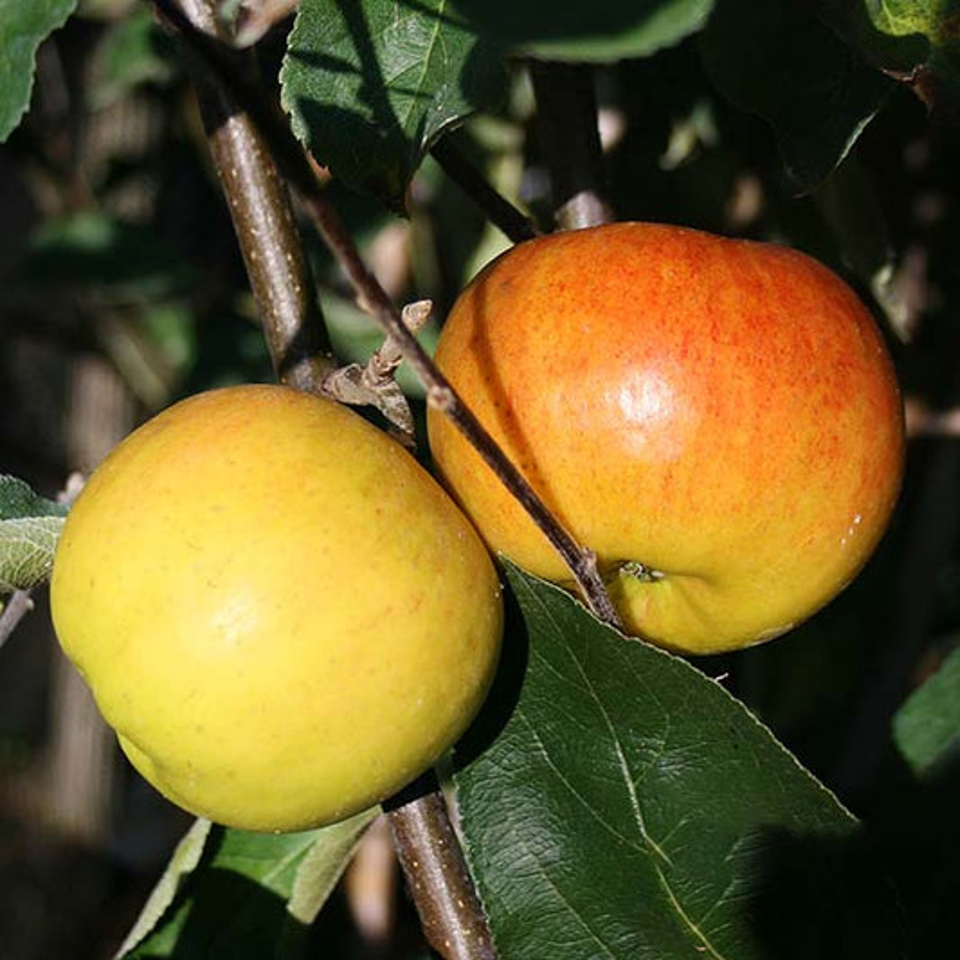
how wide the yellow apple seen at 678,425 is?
I'd put it at 0.073 meters.
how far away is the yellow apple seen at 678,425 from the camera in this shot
Approximately 0.331 meters.
